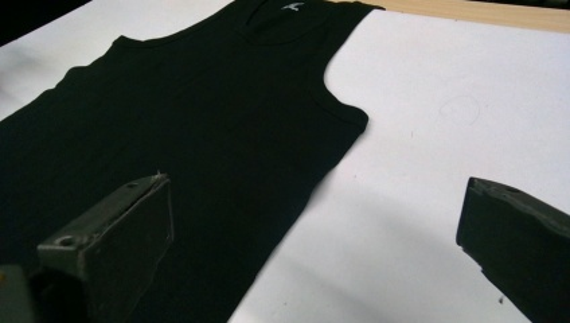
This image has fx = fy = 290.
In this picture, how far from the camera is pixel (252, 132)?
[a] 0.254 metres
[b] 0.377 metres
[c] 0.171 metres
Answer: a
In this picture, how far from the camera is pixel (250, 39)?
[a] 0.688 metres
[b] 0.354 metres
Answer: b
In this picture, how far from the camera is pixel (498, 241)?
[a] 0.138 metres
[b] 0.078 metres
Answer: b
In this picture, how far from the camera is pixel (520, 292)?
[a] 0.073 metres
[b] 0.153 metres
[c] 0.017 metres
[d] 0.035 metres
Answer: a
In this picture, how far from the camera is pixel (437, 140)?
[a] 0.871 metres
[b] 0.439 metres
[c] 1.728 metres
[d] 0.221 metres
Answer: d
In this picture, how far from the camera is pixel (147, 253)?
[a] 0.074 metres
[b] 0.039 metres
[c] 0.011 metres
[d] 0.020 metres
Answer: a
